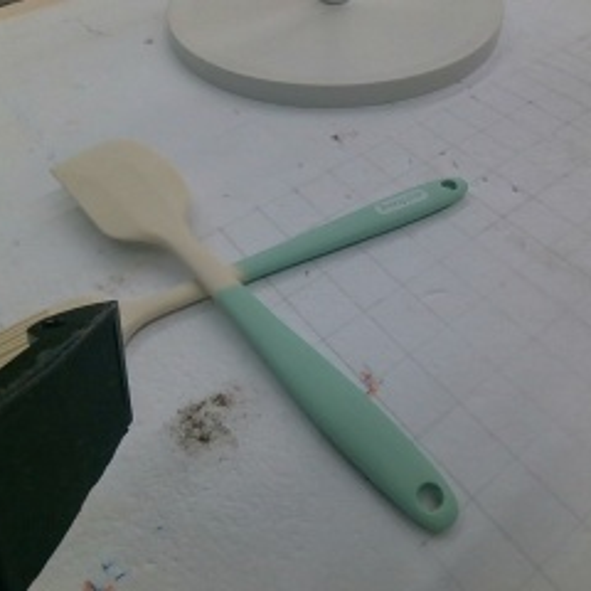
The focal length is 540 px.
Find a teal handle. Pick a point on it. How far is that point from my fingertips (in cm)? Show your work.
Where the fingertips would meet: pixel (373, 324), depth ~ 11.2 cm
Teal handle: pixel (353, 422), depth ~ 16.2 cm
Forward = object depth - fingertip depth = 16.2 - 11.2 = 5.0 cm
Right of the fingertips ~ -0.1 cm
Down from the fingertips ~ 3.3 cm
Total distance = sqrt(forward**2 + right**2 + down**2) = sqrt(5.0**2 + (-0.1)**2 + 3.3**2) = 6.0 cm
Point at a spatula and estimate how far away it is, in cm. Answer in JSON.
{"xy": [124, 180], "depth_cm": 22.1}
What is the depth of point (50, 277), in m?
0.211
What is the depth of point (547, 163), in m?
0.249
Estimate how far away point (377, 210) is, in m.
0.220
